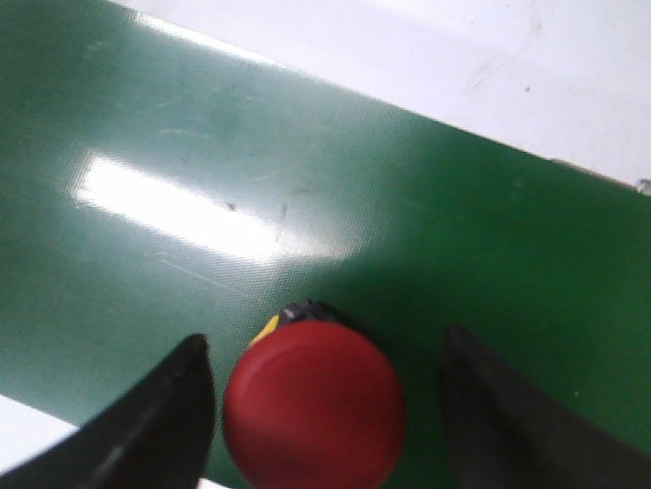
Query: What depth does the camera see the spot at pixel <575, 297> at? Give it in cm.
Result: 18 centimetres
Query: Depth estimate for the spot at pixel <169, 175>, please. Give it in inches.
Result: 7 inches
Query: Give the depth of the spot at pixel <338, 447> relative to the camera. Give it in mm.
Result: 98 millimetres
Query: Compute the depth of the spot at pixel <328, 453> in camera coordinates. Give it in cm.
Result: 10 centimetres
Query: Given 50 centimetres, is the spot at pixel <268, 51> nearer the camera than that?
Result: yes
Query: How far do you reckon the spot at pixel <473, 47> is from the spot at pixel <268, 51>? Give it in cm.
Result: 11 centimetres
